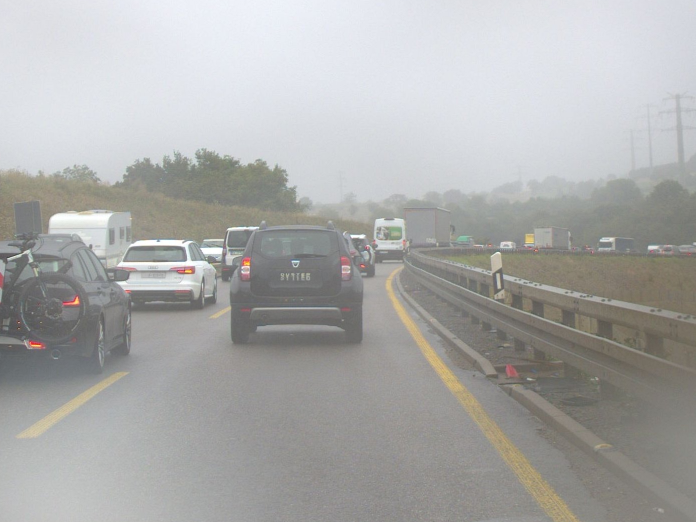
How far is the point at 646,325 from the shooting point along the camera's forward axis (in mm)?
12655

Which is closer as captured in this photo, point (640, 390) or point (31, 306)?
point (640, 390)

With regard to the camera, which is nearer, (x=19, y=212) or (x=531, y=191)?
(x=19, y=212)

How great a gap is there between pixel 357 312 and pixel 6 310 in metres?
6.83

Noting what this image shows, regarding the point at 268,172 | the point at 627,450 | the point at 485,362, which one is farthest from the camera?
the point at 268,172

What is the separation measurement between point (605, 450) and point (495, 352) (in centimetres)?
929

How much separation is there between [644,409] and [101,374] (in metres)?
5.81

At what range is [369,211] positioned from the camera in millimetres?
22357

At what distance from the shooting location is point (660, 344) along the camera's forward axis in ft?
40.3

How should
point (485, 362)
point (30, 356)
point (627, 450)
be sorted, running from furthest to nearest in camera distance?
point (485, 362)
point (30, 356)
point (627, 450)

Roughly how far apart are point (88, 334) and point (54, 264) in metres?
0.74

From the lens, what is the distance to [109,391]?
646 inches

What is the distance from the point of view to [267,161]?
22.4m

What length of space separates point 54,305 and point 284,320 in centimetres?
634

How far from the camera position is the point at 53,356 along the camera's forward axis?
645 inches

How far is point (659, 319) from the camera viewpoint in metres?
12.4

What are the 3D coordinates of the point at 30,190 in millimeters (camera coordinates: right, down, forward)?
(-3065, -680, 16462)

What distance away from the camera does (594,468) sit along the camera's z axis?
11.2 metres

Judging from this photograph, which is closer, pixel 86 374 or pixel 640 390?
pixel 640 390

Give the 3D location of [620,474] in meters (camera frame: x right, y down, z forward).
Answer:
(1.69, 1.31, 10.69)

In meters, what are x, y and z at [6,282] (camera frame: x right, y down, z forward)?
(-3.28, 0.20, 16.41)

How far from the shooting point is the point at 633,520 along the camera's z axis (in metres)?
9.22

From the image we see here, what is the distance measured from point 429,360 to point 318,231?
9.74 ft
